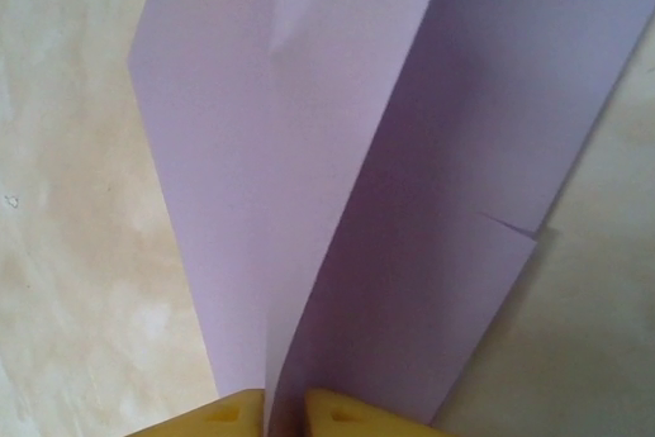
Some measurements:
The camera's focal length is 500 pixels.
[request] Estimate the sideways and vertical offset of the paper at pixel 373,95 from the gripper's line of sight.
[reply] 14 millimeters to the right, then 56 millimeters up
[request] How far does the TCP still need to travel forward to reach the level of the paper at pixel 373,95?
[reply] 15 millimeters
